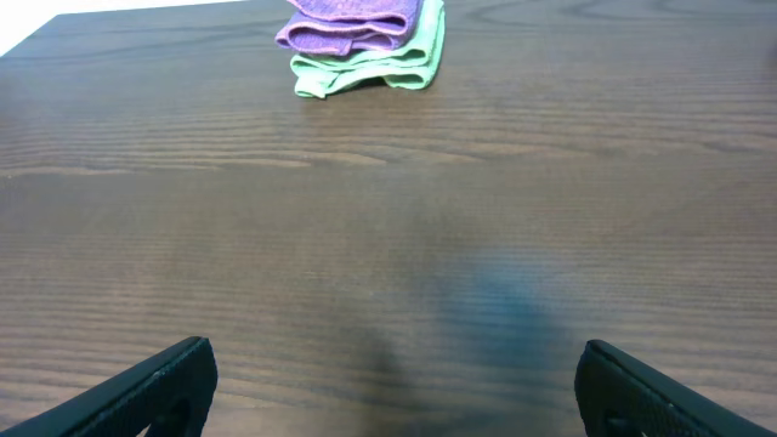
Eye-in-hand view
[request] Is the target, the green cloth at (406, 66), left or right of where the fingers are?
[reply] right
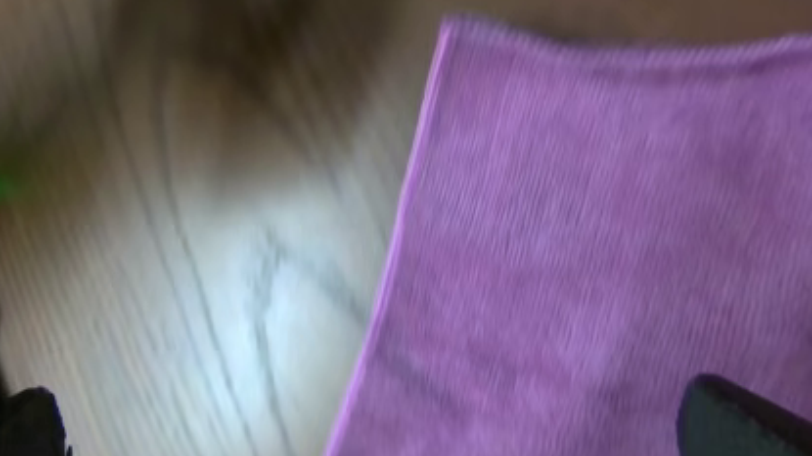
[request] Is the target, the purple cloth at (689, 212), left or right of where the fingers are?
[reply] right
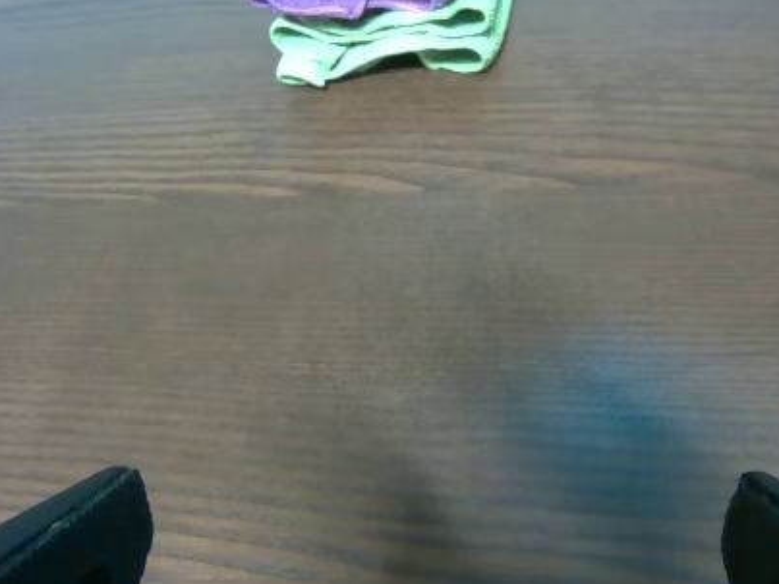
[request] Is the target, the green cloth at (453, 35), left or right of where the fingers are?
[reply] right
